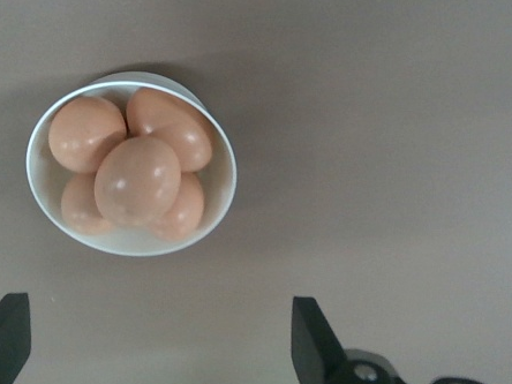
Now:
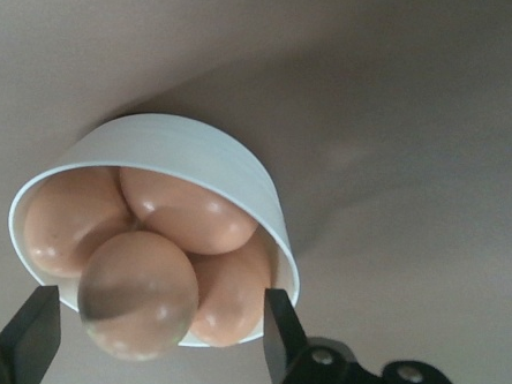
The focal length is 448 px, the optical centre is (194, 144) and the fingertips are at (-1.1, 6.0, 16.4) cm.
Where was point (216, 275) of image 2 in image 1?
[183, 184]
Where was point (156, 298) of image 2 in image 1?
[158, 181]
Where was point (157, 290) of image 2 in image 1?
[160, 174]
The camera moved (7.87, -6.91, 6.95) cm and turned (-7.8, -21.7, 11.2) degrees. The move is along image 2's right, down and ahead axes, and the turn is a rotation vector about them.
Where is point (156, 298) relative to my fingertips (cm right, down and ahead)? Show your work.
Match in image 1: (158, 181)
Lens distortion: small
Without the rotation = (158, 181) rotated by (7.8, 21.7, -11.2) degrees = (333, 109)
Shift in y = 109 - 298 = -189 px
Pixels from centre = 109 - 144 = -35 px
Depth = (focal length * move down - pixels from centre * move ahead) / shift = (448 * (-6.91) - (-35) * 6.95) / (-189) = (-3095.68 - (-243.25)) / (-189) = -2852.43 / (-189) = 15.1 cm
Right of the camera = (x - centre x) * depth / focal length = (156 - 194) * 15.1 / 448 = -1.3 cm
Down from the camera = (y - centre y) * depth / focal length = (298 - 144) * 15.1 / 448 = 5.2 cm
Offset = (right, down, depth) - fingertips = (-1.3, 5.2, 15.1) - (-1.1, 6.0, 16.4) = (-0.2, -0.8, -1.3) cm
Between the fingers? yes
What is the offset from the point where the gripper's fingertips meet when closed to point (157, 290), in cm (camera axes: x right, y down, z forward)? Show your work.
Match in image 1: (160, 174)
Lens distortion: small
Without the rotation = (160, 174) rotated by (7.8, 21.7, -11.2) degrees = (334, 102)
Shift in y = 102 - 290 = -188 px
Pixels from centre = 102 - 144 = -42 px
Depth = (focal length * move down - pixels from centre * move ahead) / shift = (448 * (-6.91) - (-42) * 6.95) / (-188) = (-3095.68 - (-291.9)) / (-188) = -2803.78 / (-188) = 14.9 cm
Right of the camera = (x - centre x) * depth / focal length = (157 - 194) * 14.9 / 448 = -1.2 cm
Down from the camera = (y - centre y) * depth / focal length = (290 - 144) * 14.9 / 448 = 4.9 cm
Offset = (right, down, depth) - fingertips = (-1.2, 4.9, 14.9) - (-1.1, 6.0, 16.4) = (-0.1, -1.1, -1.5) cm
Between the fingers? maybe
